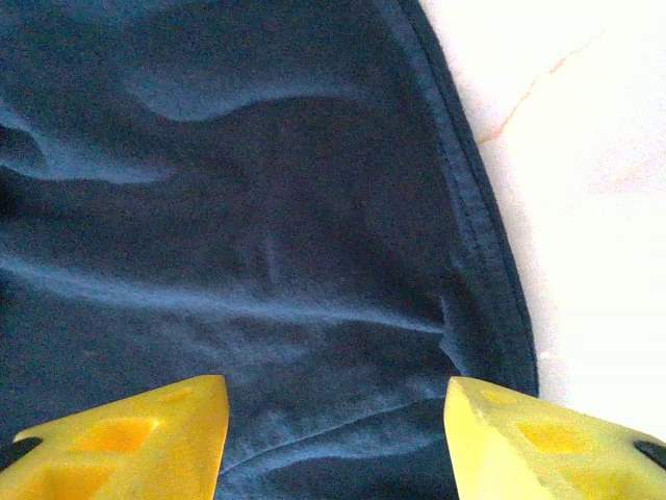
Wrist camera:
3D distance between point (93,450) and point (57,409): 16.8 cm
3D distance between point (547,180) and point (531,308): 4.1 cm
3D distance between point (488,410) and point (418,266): 6.7 cm
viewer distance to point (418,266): 13.6 cm
